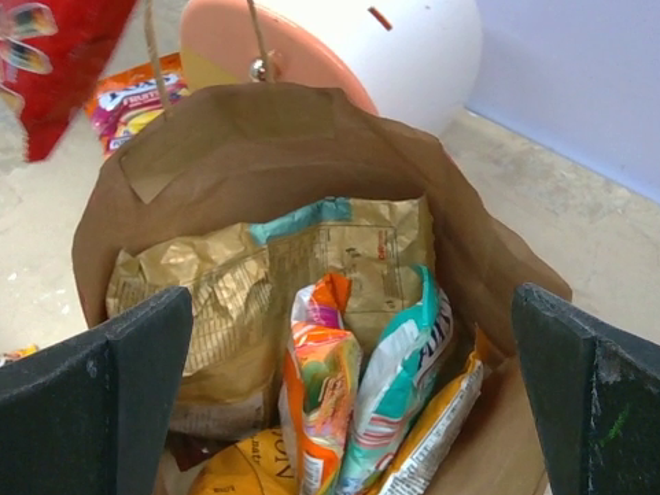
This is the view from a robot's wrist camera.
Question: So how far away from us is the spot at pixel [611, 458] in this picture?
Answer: Approximately 91 mm.

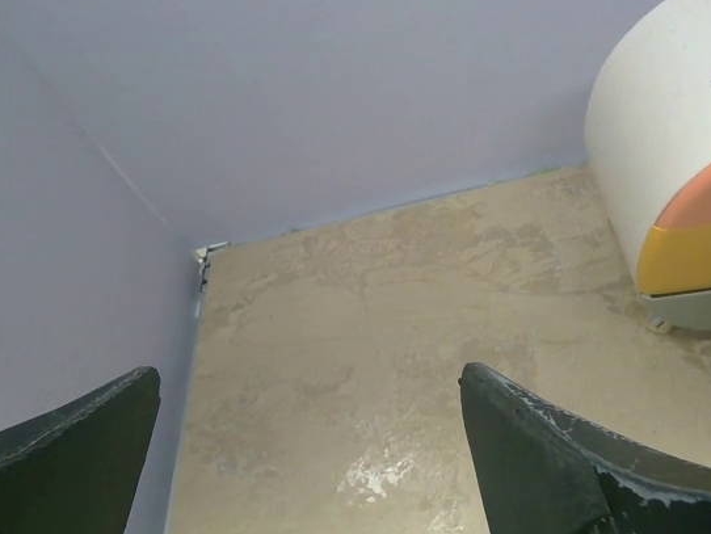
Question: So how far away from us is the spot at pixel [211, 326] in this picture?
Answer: Approximately 662 mm.

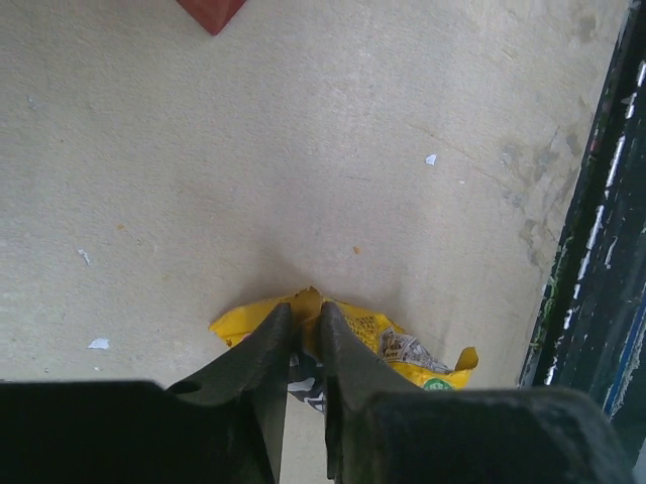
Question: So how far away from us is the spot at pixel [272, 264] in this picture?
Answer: Approximately 173 mm.

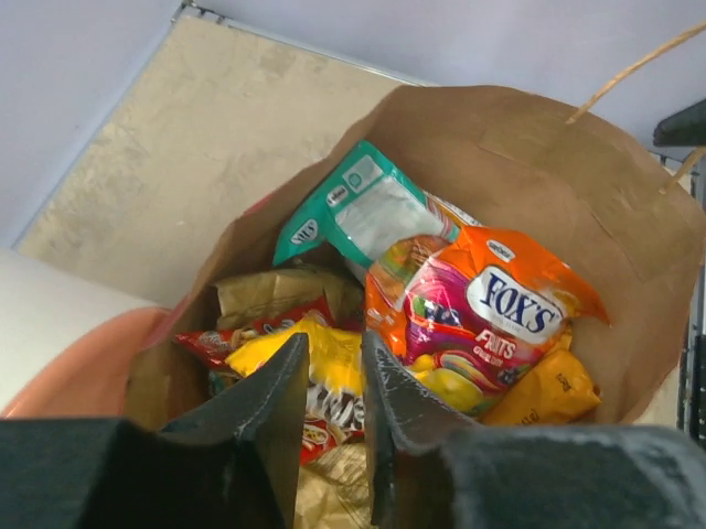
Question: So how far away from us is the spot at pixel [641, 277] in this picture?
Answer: Approximately 273 mm.

